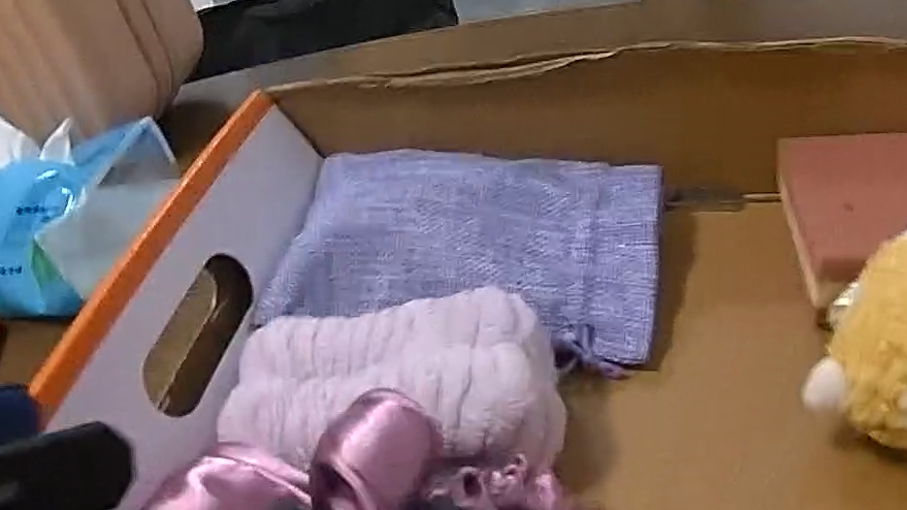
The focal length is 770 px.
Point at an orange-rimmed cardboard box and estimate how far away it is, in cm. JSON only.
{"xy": [701, 457], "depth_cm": 20.2}
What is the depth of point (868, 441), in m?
0.18
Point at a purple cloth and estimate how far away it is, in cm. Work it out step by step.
Pixel: (402, 225)
Opposite edges: (289, 246), (656, 270)
Apparent size = sqrt((656 - 289)**2 + (270 - 246)**2) = 368 px
True size ~ 12.7 cm
Distance = focal length * true size / apparent size = 770 * 12.7 / 368 = 26.6 cm
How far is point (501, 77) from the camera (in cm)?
27.3
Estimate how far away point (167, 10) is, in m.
0.48
